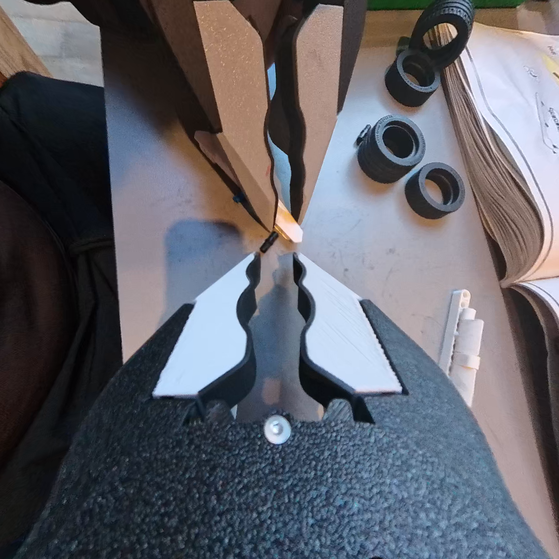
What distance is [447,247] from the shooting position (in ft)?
0.62

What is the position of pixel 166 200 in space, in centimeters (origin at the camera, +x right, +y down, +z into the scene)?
(-7.3, -5.1, 15.0)

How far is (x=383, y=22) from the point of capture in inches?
8.55

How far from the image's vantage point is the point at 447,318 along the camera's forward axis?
177 mm

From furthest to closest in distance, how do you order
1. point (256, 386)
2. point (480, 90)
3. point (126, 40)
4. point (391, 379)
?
point (480, 90) > point (126, 40) > point (256, 386) > point (391, 379)

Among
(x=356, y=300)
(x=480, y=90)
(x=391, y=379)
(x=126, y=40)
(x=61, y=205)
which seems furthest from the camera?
(x=61, y=205)

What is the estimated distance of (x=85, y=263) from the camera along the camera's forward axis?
0.22m

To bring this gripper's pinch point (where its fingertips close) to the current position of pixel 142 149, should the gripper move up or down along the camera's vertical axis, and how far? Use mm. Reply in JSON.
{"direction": "up", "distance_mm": 70}

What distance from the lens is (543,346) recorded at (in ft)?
0.62

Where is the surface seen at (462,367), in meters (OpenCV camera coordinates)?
(0.119, 0.057, 0.152)

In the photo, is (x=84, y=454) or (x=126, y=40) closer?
(x=84, y=454)

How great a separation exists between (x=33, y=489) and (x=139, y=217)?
0.675ft

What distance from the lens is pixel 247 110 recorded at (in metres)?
0.11

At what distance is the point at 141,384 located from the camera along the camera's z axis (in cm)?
6.4

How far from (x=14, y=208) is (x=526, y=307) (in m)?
0.42

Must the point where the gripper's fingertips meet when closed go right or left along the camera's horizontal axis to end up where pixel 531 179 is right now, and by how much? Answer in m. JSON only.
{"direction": "right", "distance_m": 0.181}

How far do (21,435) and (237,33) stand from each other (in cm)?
27.3

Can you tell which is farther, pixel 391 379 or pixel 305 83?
pixel 305 83

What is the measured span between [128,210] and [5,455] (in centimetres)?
18.5

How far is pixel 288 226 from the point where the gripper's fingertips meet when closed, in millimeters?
22

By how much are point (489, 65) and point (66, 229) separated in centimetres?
40.9

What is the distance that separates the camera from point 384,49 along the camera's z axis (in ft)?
0.69

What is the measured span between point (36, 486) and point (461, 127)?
1.426ft

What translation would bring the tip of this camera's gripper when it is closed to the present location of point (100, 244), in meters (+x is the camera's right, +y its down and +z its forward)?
(-0.176, -0.021, 0.078)

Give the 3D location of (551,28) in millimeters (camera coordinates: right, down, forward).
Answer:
(312, -287, 268)

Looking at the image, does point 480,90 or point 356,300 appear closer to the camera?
point 356,300

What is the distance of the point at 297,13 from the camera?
11.0cm
